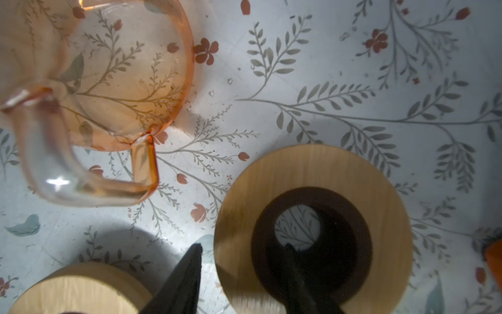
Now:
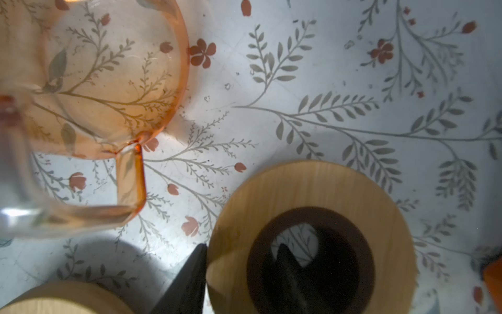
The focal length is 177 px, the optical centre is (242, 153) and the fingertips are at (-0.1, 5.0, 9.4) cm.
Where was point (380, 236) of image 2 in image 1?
[375, 213]
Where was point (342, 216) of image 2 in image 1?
[338, 194]
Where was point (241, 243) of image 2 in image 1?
[245, 223]
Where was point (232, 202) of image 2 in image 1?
[235, 187]
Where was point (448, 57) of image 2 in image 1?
[442, 44]
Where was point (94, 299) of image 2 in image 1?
[114, 278]
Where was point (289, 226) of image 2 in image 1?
[289, 206]
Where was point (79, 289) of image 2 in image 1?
[101, 269]
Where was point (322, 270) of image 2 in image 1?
[324, 251]
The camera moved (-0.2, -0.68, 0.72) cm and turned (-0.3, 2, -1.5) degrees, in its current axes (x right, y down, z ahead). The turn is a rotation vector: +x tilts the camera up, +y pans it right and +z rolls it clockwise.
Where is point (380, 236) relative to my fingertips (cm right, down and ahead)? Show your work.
In image 1: (375, 213)
Lens distortion: small
With the camera's turn undone = (375, 213) rotated by (0.3, -2, 1.5) degrees = (364, 214)
Parallax in y = 214 − 236 = -22 px
Pixels from centre = 214 − 153 = 61 px
Depth = (focal length × move down − pixels from centre × move ahead) ÷ parallax = (177 × (-0.68) − 61 × 0.72) ÷ (-22) = (-120.36 − 43.92) ÷ (-22) = -164.28 ÷ (-22) = 7.5 cm
Right of the camera ≈ 5.8 cm
Down from the camera ≈ 3.3 cm
Offset = (right, down, depth) − fingertips = (5.8, 3.3, 7.5) − (-0.1, 5.0, 9.4) = (5.9, -1.7, -1.9) cm
Between the fingers? no
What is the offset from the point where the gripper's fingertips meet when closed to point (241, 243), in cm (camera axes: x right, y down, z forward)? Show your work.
In image 1: (245, 223)
Lens distortion: small
With the camera's turn undone = (245, 223) rotated by (0.3, -2, 1.5) degrees = (237, 222)
Parallax in y = 222 − 243 = -21 px
Pixels from centre = 222 − 153 = 69 px
Depth = (focal length × move down − pixels from centre × move ahead) ÷ parallax = (177 × (-0.68) − 69 × 0.72) ÷ (-21) = (-120.36 − 49.68) ÷ (-21) = -170.04 ÷ (-21) = 8.1 cm
Right of the camera ≈ 0.0 cm
Down from the camera ≈ 3.9 cm
Offset = (right, down, depth) − fingertips = (0.0, 3.9, 8.1) − (-0.1, 5.0, 9.4) = (0.1, -1.1, -1.3) cm
Between the fingers? maybe
